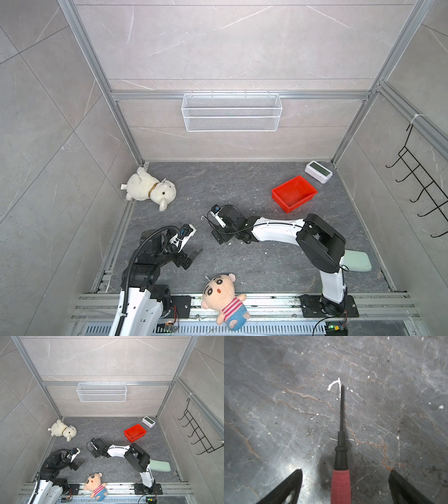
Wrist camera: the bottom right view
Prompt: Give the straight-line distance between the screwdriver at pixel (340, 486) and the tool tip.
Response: 0.016 metres.

